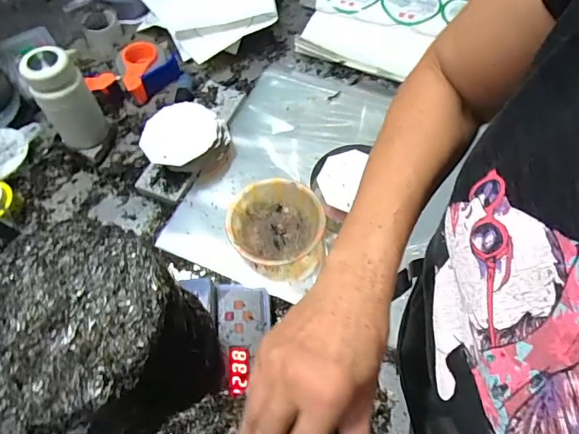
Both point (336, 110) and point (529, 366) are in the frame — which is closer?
point (529, 366)

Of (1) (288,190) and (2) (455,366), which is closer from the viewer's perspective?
(2) (455,366)

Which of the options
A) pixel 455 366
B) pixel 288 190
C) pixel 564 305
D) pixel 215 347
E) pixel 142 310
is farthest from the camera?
pixel 288 190

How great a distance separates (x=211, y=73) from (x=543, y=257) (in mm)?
1017

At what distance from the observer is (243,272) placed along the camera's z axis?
0.83 metres

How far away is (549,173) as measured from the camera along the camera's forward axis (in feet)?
0.70

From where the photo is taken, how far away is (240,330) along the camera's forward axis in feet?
2.38

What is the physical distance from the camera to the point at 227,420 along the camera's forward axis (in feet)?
1.16

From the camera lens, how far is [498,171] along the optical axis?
0.25 m

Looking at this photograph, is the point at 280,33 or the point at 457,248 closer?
the point at 457,248

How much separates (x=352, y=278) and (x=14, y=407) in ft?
0.98

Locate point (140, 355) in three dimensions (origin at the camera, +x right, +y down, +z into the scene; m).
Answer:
(-0.125, 0.116, 0.364)

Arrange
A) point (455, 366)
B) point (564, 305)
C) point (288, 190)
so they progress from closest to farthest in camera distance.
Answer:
1. point (564, 305)
2. point (455, 366)
3. point (288, 190)

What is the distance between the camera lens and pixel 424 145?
0.35 meters

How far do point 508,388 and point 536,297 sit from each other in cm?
5.7

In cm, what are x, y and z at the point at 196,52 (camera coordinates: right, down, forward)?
(-24.3, -42.9, 112.7)

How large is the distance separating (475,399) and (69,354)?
0.32 metres

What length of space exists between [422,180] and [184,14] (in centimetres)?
158.5

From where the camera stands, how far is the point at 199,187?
3.034ft

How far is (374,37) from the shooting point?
1.15 metres

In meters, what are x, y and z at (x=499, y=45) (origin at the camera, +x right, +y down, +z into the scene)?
(0.143, -0.117, 0.295)

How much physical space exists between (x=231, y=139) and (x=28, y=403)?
69.1 centimetres

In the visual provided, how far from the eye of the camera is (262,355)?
29.7cm
